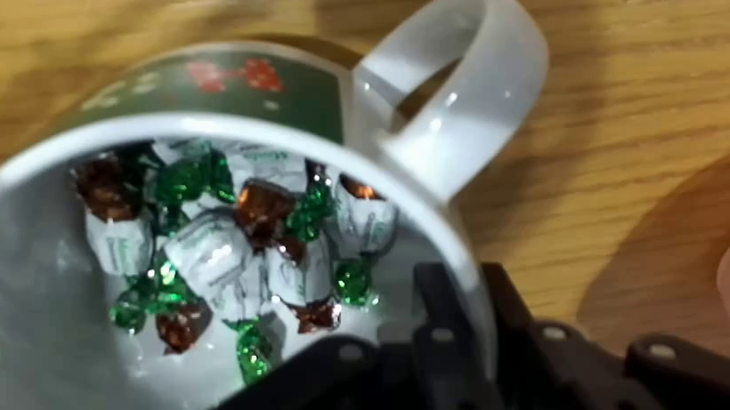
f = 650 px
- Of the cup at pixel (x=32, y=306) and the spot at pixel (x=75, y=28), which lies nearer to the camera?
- The cup at pixel (x=32, y=306)
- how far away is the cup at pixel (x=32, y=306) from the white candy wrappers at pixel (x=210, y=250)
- 1.8 inches
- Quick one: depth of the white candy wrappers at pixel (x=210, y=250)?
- 6.8 inches
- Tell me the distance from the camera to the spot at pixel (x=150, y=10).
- 7.3 inches
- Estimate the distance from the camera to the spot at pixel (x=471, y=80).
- 5.3 inches
